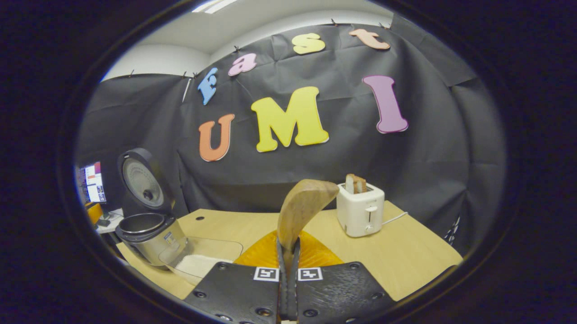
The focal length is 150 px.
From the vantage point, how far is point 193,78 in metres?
0.926

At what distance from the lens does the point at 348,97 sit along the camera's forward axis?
492 mm

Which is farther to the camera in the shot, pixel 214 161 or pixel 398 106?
pixel 214 161

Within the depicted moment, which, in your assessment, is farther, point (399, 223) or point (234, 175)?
point (234, 175)

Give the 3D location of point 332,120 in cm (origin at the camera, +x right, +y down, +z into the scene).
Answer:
(18.2, -24.9, 53.7)

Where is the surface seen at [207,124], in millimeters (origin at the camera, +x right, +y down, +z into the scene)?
(-542, -394, 854)

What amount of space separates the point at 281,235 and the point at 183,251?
1.357 ft

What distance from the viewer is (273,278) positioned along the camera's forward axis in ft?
0.202

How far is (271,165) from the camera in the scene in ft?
2.231

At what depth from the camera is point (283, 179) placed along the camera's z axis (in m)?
0.665

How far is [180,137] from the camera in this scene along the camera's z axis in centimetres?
93.2

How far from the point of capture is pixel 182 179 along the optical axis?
95.1 centimetres

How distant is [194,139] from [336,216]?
105.1cm

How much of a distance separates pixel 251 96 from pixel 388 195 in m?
0.898

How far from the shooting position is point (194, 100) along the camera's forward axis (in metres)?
0.920

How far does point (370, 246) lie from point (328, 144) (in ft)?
1.466

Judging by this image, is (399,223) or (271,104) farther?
(271,104)

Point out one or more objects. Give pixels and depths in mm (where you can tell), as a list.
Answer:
- wooden table (405, 256)
- wooden spoon (302, 209)
- white toaster (360, 211): 371 mm
- open rice cooker (151, 236)
